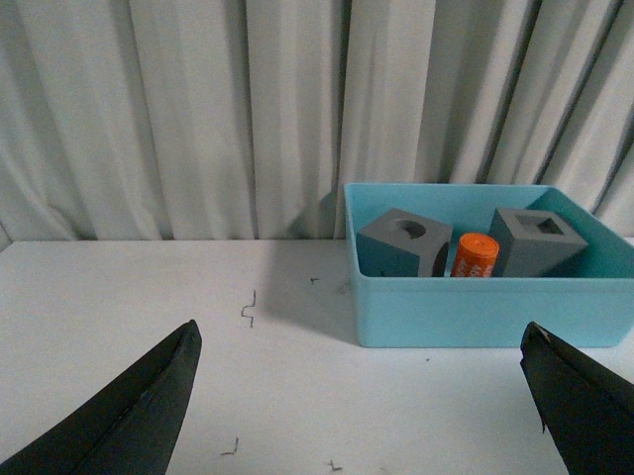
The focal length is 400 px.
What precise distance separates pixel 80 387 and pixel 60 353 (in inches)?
2.48

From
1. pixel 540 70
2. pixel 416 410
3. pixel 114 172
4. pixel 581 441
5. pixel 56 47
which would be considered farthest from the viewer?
pixel 114 172

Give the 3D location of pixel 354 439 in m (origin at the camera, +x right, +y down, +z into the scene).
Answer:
(0.033, 0.175, 0.349)

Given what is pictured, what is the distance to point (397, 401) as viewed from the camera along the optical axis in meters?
0.384

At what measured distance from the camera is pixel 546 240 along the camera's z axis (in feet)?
1.536

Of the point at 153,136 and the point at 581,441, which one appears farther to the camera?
the point at 153,136

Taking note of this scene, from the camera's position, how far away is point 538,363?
9.3 cm

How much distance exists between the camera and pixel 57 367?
417mm

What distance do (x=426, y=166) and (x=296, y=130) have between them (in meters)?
0.198

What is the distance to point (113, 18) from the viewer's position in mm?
451

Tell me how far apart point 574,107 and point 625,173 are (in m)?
0.144

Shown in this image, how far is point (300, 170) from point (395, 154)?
13.5 cm

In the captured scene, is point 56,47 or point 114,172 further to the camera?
point 114,172

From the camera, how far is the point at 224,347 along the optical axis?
17.38 inches

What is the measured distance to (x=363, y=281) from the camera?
1.270 feet

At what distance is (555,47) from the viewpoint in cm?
48.2

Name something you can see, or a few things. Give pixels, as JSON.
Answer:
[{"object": "box", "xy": [486, 307]}]

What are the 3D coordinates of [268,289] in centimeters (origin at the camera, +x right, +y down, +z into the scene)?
(-6.4, 6.1, 52.8)
